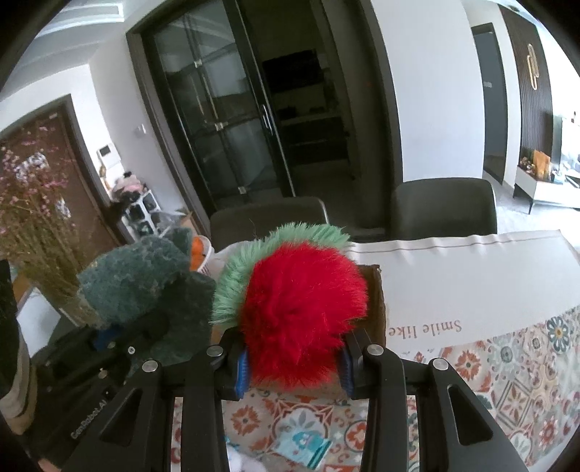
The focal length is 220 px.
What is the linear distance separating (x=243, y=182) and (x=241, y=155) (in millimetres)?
209

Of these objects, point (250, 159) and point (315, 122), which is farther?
point (315, 122)

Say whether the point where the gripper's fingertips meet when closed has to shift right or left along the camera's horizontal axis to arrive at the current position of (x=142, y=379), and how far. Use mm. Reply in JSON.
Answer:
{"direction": "left", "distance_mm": 54}

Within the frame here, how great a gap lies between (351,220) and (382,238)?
0.376 metres

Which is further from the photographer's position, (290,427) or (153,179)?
(153,179)

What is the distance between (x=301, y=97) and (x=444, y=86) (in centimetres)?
219.1

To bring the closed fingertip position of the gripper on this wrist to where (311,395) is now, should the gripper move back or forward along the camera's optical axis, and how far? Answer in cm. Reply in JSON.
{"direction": "forward", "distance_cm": 16.7}

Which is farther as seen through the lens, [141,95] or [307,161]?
[307,161]

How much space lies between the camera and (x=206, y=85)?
109.5cm

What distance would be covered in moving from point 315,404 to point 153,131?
5.884 feet

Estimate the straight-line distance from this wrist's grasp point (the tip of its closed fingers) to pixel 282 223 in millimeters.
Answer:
483

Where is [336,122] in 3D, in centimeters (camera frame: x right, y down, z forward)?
(57.7, -170.9, 262.6)

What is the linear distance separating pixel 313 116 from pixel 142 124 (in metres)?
2.182

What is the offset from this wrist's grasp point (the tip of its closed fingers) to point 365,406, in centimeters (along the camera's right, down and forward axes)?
(10.8, 19.9, 13.5)

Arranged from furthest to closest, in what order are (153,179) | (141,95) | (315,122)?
(315,122) → (153,179) → (141,95)

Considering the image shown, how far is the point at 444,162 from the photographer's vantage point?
3.432 feet

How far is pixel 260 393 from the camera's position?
12.65 inches

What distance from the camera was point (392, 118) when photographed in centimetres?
96.8

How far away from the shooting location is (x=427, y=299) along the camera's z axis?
0.376 metres

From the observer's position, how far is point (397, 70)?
782 millimetres

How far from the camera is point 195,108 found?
1.214 meters

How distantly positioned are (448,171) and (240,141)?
136.5cm

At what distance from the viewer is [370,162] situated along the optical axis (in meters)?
1.391

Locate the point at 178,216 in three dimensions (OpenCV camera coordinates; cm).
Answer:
(-91.0, -26.8, 158.9)

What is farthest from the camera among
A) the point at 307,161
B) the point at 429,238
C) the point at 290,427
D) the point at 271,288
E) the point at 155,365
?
the point at 307,161

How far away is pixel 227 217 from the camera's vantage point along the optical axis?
0.644 m

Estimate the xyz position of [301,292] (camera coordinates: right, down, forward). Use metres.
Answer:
(0.003, 0.017, 0.091)
